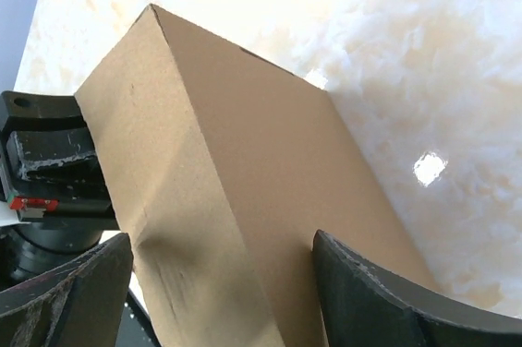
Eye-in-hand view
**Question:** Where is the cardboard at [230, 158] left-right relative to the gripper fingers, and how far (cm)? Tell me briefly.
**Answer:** Maybe 0.3 cm right.

